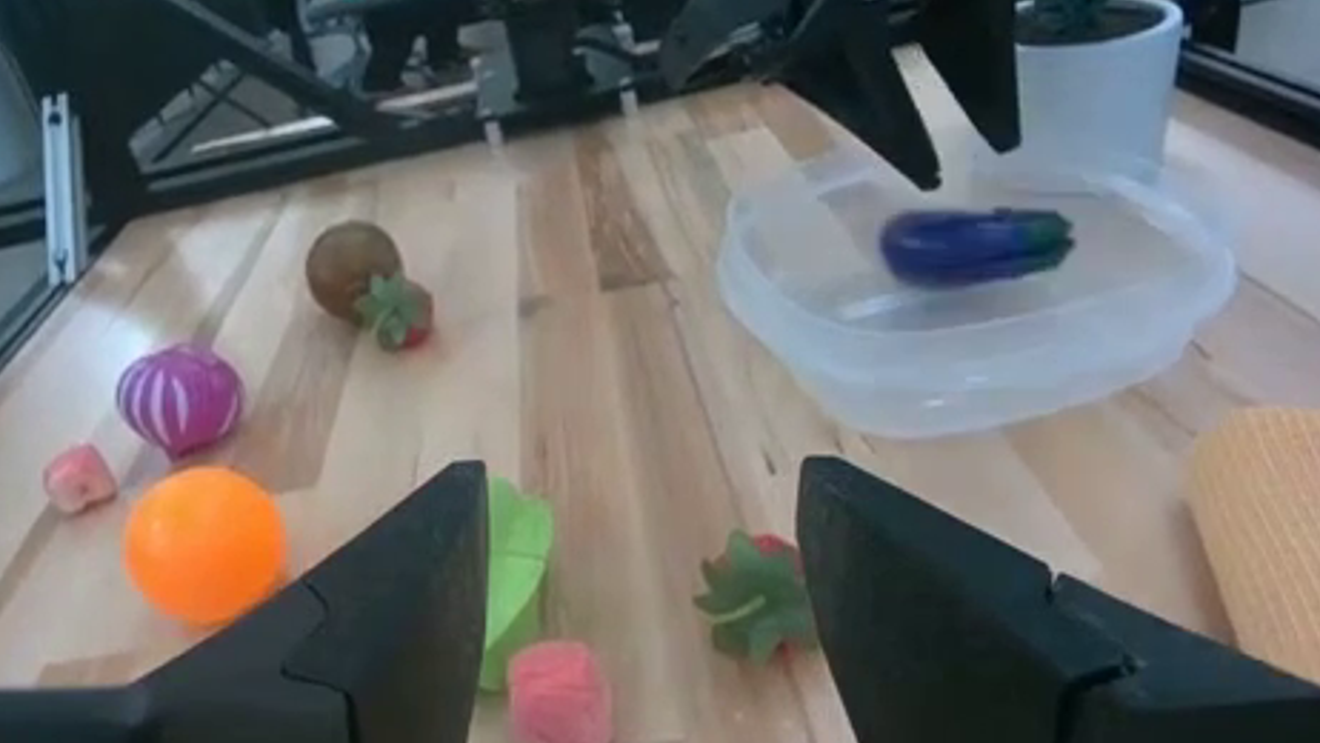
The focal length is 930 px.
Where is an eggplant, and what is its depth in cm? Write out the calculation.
Pixel: (975, 244)
Endpoints: (975, 212), (975, 284)
Apparent size = 284 − 212 = 72 px
True size ≈ 3.1 cm
Distance from the camera = focal length × true size / apparent size = 930 × 3.1 / 72 = 40.0 cm
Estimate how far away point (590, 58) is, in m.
0.739
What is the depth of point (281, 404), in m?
0.451
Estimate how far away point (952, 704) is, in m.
0.073
